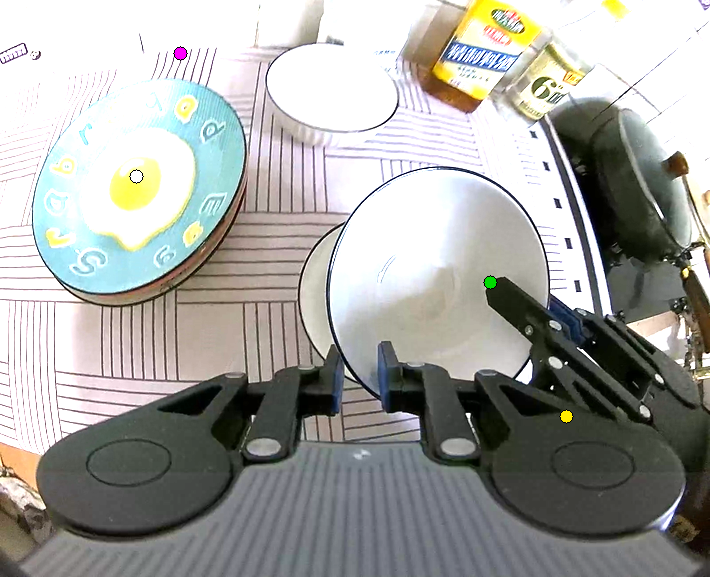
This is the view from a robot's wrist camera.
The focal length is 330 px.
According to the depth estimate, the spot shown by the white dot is twenty-one centimetres from the camera.
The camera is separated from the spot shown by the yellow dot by six centimetres.
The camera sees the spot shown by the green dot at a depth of sixteen centimetres.
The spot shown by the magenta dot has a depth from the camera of twenty-seven centimetres.
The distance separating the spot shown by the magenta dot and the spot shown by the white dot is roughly nineteen centimetres.
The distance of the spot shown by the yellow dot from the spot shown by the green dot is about ten centimetres.
